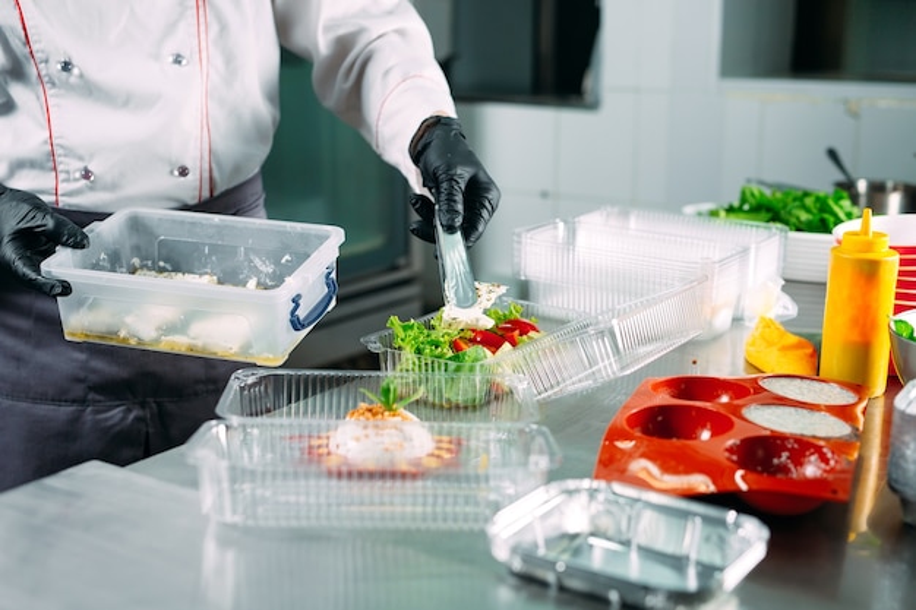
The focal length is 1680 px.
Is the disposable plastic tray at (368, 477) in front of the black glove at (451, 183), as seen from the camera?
Yes.
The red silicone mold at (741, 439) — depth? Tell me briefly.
About 1.28 m from the camera.
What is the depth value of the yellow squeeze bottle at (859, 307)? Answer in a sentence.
The depth is 1.47 m.
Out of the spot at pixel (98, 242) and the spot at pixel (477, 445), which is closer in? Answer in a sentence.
The spot at pixel (477, 445) is the nearer one.
